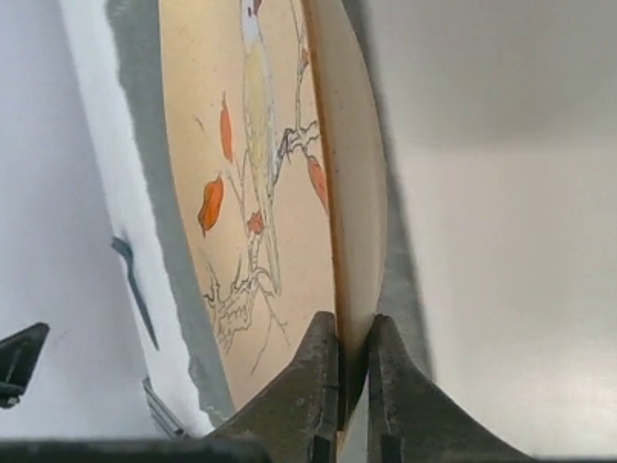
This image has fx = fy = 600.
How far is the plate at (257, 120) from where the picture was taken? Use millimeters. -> 200
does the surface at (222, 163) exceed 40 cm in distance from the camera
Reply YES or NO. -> NO
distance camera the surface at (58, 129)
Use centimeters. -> 102.0
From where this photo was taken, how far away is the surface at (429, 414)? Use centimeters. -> 8.3
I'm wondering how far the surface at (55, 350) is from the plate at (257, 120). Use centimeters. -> 97.4
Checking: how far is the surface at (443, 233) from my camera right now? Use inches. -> 11.2
